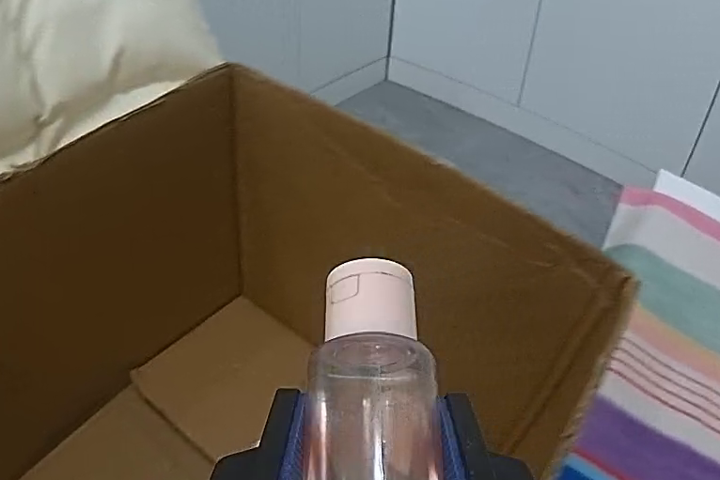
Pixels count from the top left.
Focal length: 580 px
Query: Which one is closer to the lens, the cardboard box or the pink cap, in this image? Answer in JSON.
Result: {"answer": "pink cap"}
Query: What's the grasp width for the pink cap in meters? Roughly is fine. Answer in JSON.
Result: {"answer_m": 0.02}
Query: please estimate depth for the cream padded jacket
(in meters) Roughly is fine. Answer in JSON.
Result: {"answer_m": 0.39}
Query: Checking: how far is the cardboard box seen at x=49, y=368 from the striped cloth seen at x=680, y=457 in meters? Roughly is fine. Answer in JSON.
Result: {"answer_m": 0.44}
